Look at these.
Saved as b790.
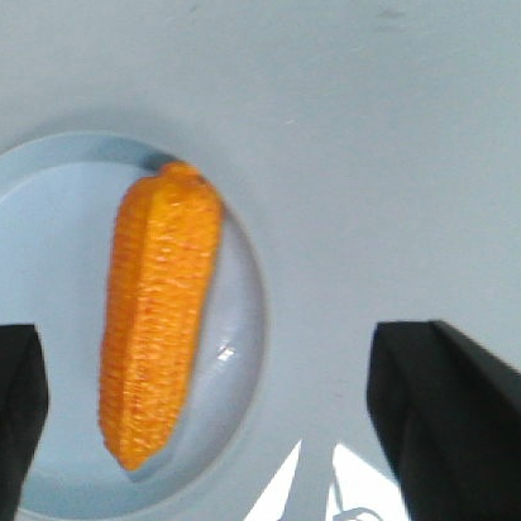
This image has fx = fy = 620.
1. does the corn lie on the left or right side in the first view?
left
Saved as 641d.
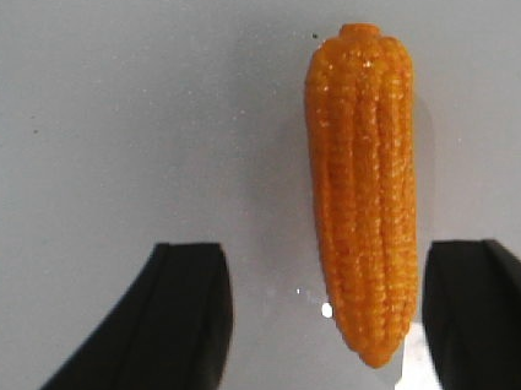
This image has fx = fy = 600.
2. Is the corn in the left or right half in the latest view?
right
